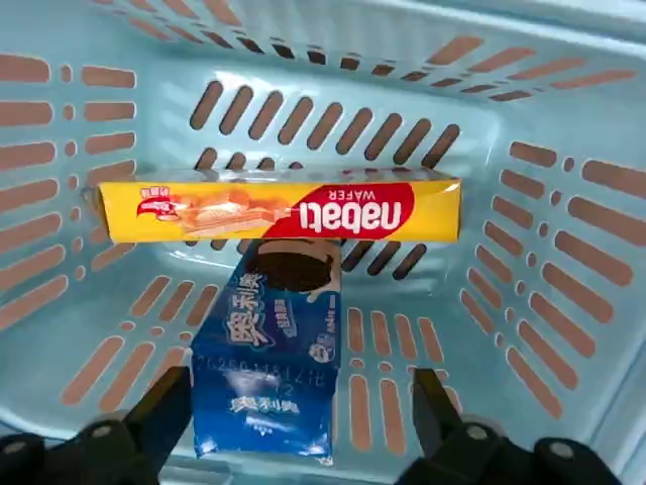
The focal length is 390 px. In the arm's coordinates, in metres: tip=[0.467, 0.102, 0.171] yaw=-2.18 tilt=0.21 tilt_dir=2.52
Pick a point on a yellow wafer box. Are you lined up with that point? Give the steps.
Yellow wafer box: at (272, 210)
Going straight down, the gripper lands at: (304, 375)
Offset right in the picture ≈ -0.021 m
Offset up in the picture ≈ 0.049 m
Picture right, in the arm's axes = (cos(yaw), sin(yaw)) = (cos(-2.18), sin(-2.18)) = (-0.572, -0.820)
Picture up, in the arm's axes = (-sin(yaw), cos(yaw)) = (0.820, -0.572)
Move = offset right × picture right + offset up × picture up = -0.021 × (-0.572, -0.820) + 0.049 × (0.820, -0.572) = (0.052, -0.011) m
Goal = tip + move = (0.467, 0.102) + (0.052, -0.011) = (0.519, 0.091) m
Length of the move = √(0.052² + (-0.011)²) = 0.053 m
Lined up (within 0.02 m)? 0.053 ≥ 0.02, so no
